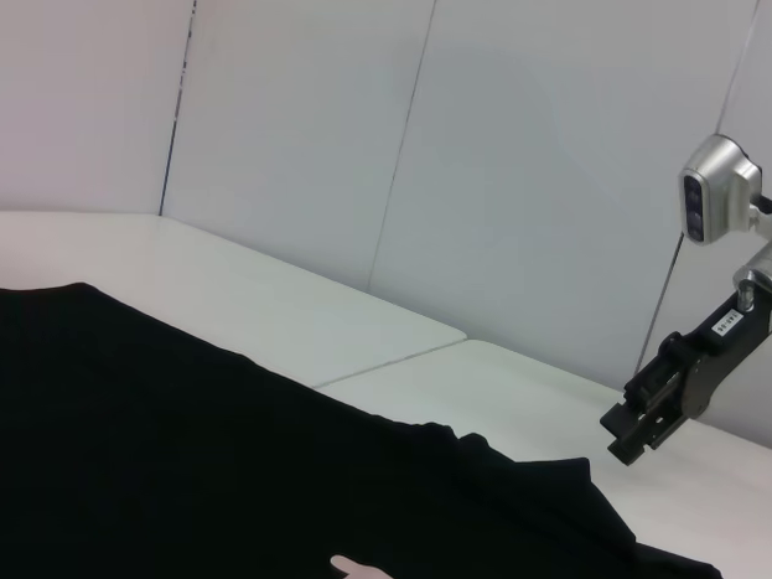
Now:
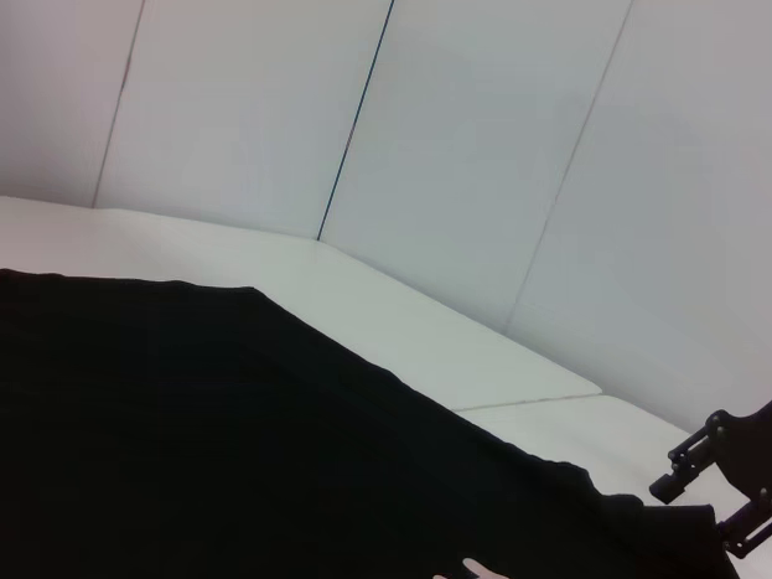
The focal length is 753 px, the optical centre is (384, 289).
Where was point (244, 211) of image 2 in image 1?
[70, 194]
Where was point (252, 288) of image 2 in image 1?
[82, 283]
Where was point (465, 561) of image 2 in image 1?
[333, 559]
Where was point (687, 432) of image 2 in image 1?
[549, 364]
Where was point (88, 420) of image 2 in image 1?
out of view
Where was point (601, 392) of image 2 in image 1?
[466, 337]
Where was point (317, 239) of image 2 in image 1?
[159, 214]
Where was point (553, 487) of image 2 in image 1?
[421, 455]
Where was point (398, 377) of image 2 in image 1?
[252, 360]
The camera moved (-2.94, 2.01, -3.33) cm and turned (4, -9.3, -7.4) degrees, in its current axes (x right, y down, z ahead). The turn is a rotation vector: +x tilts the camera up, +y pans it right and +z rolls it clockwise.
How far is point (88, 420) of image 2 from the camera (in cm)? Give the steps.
In image 1: out of view, so can't triangulate
Estimated depth ≈ 44.7 cm
